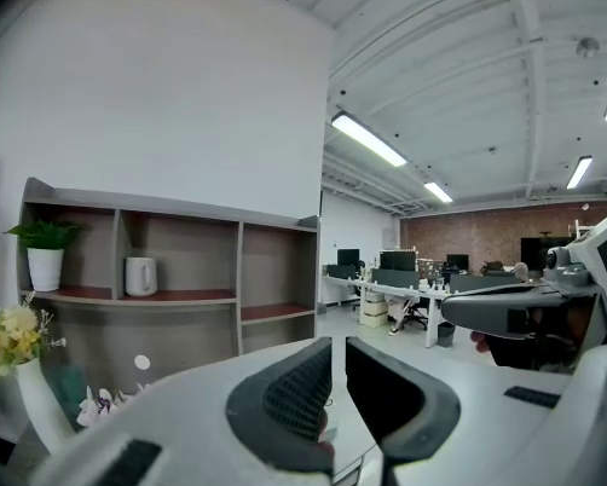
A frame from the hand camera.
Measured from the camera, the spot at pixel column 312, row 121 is 2.6 ft away.
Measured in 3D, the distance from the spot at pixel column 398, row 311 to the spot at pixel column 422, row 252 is 9.5 ft.
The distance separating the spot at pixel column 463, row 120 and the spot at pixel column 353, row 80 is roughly 4.7 ft.
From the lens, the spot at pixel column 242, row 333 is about 1.9 ft away.
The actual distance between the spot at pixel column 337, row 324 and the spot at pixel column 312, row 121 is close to 9.9 ft.
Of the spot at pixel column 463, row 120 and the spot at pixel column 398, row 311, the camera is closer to the spot at pixel column 463, row 120.
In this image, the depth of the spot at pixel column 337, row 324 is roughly 9.7 ft.
